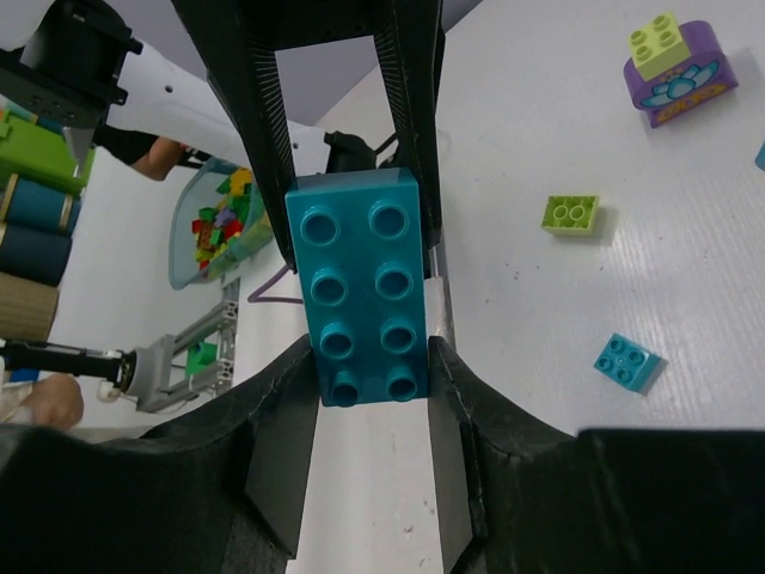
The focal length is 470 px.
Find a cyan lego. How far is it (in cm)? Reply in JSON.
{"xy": [354, 221], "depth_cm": 11.1}
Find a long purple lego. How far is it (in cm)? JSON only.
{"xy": [699, 78], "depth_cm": 34.2}
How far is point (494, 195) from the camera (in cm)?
50.5
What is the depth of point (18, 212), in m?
2.109
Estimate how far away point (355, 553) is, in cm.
52.5
